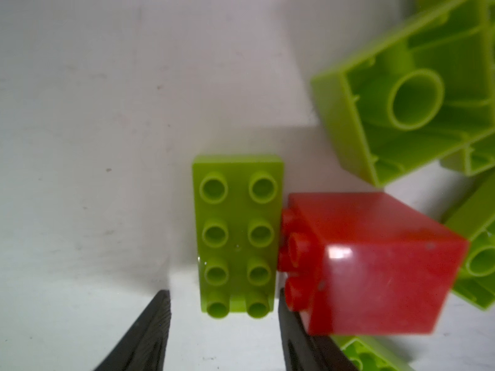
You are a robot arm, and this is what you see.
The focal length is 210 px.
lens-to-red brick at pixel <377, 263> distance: 0.056 meters.
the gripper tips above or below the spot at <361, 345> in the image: Above.
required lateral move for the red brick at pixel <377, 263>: Right.
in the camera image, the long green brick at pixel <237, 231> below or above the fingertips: Above.
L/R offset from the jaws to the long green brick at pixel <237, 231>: 0.005 meters to the right.
